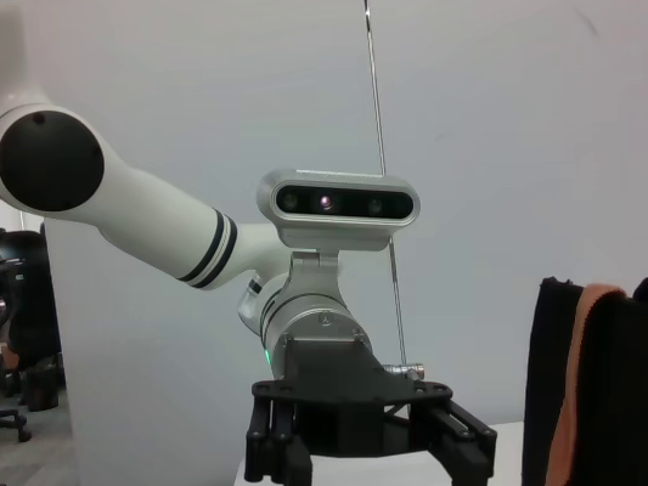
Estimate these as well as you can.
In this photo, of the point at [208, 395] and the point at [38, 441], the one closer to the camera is the point at [208, 395].
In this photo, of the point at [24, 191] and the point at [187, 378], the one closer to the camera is the point at [24, 191].
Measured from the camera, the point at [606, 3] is 82.5 cm away.
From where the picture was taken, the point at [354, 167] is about 83.2 cm away.
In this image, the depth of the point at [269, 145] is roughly 82.9 cm.
